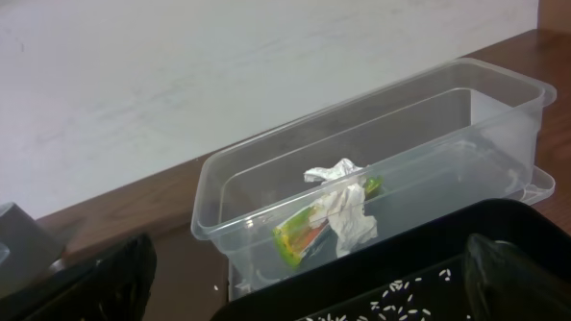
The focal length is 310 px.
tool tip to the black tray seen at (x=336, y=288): 19 cm.
